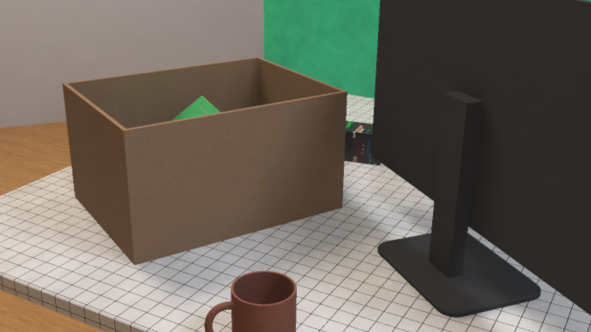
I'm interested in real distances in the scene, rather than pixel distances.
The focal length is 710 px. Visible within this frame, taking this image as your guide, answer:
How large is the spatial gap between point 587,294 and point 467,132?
26.3 cm

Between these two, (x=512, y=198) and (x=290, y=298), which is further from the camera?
(x=512, y=198)

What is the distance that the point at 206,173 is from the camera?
3.647 ft

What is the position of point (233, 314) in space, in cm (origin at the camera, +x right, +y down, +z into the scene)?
(-7.6, 18.3, 87.2)

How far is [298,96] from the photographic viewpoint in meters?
1.338

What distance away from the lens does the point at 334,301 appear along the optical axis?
100.7cm

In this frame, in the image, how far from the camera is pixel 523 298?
1.007 m

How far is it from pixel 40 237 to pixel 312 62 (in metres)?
1.051

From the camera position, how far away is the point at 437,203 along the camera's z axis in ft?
3.454

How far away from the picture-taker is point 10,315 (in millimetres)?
2262

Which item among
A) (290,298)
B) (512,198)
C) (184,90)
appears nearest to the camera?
(290,298)

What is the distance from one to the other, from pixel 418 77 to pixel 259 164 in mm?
290

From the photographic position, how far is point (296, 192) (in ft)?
4.020

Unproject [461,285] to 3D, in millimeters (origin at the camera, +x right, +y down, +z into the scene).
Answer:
(241, 174, 1035)

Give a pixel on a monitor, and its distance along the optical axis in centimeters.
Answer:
(509, 133), 91.9 centimeters

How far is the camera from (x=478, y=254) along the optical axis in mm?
1120

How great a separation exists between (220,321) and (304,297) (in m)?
0.130

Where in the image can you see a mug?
(259, 323)

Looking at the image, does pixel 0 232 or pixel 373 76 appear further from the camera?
pixel 373 76
